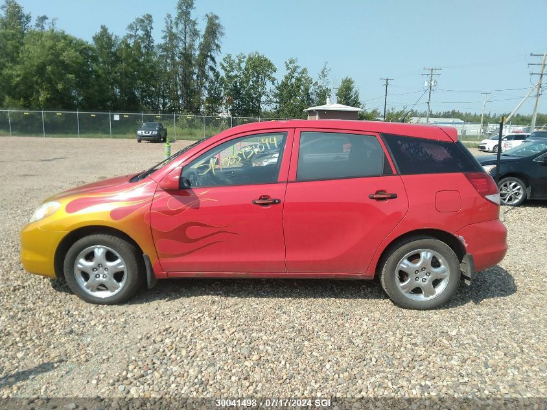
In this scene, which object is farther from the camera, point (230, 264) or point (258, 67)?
point (258, 67)

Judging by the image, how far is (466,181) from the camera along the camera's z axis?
3.69 m

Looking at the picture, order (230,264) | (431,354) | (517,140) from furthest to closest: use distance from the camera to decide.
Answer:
(517,140) → (230,264) → (431,354)

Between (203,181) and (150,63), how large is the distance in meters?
55.1

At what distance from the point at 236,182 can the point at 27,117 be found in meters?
36.0

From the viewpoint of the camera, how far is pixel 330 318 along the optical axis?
365 cm

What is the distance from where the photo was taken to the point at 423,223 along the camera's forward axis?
3.60m

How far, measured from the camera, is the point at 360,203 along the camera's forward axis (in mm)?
3591

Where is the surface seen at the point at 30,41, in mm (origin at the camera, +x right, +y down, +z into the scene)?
(-25669, -17295, 42018)

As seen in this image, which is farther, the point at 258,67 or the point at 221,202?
the point at 258,67

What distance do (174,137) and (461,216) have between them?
34.9 metres

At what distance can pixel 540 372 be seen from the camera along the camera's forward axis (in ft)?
9.56

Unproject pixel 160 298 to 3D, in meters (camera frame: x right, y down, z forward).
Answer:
(-1.13, 0.94, 3.98)

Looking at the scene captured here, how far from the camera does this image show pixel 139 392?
2677 millimetres

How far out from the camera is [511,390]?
2.73 m

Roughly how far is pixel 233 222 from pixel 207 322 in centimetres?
92

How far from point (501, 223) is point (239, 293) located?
2.65 meters

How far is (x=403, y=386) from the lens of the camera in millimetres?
2761

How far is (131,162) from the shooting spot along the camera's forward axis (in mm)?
16926

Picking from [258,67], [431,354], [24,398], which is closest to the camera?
[24,398]

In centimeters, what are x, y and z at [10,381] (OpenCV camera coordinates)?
(-181, 121, 274)

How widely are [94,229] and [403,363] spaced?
9.57 feet

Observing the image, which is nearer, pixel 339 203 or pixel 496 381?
pixel 496 381
